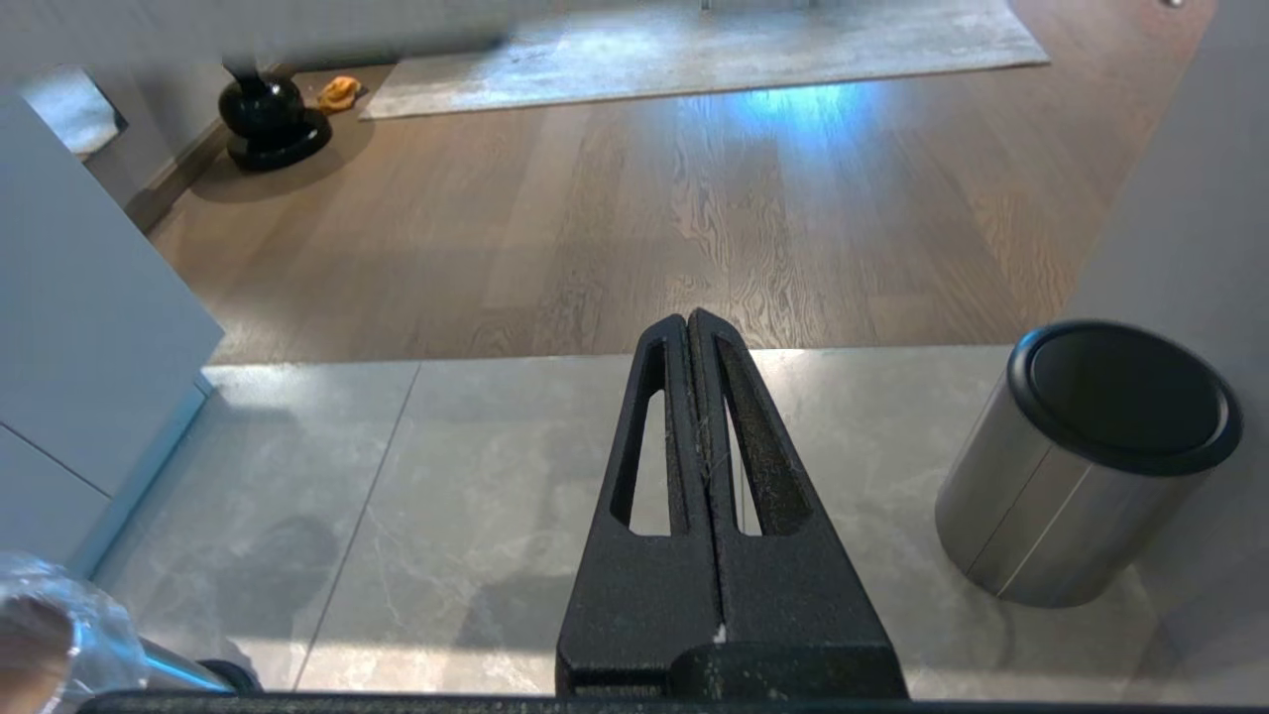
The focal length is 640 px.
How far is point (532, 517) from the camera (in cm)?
94.4
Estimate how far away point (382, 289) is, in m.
1.343
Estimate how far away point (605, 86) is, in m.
1.843
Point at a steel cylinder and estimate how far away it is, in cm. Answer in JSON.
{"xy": [1081, 466], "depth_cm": 60.7}
